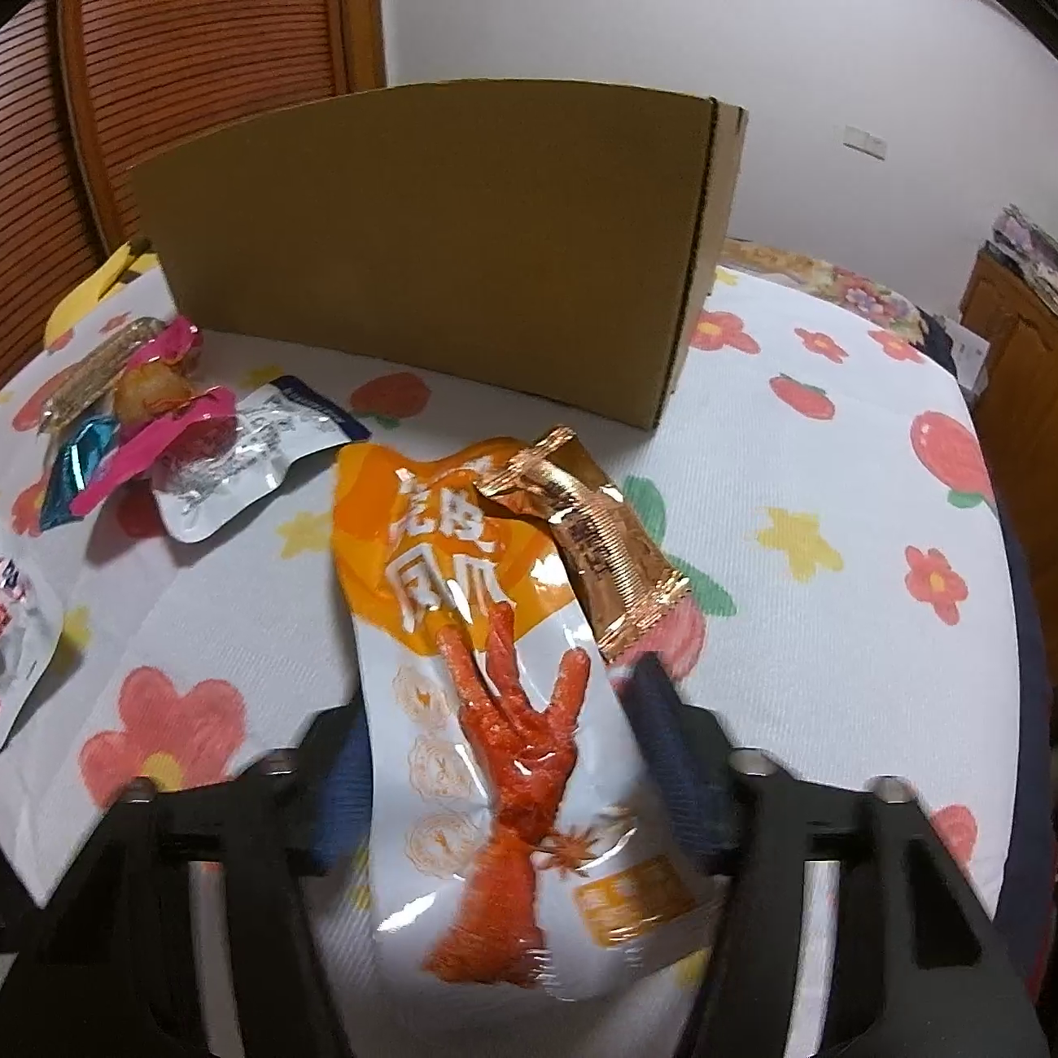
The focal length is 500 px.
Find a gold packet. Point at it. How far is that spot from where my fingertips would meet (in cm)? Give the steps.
Where the fingertips would meet: at (516, 677), depth ≈ 12.9 cm
Gold packet: at (623, 578), depth ≈ 13.2 cm
Forward = object depth − fingertip depth = 13.2 − 12.9 = 0.3 cm
Right of the fingertips ≈ 2.9 cm
Down from the fingertips ≈ -2.6 cm
Straight-line distance = √(forward² + right² + down²) = √(0.3² + 2.9² + (-2.6)²) = 3.9 cm
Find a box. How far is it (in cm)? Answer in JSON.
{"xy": [528, 237], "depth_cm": 13.9}
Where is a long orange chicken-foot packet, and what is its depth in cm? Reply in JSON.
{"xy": [528, 872], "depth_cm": 8.2}
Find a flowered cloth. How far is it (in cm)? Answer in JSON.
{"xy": [813, 479], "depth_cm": 16.9}
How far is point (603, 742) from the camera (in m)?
0.101
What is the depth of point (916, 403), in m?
0.208
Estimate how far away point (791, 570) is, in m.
0.144
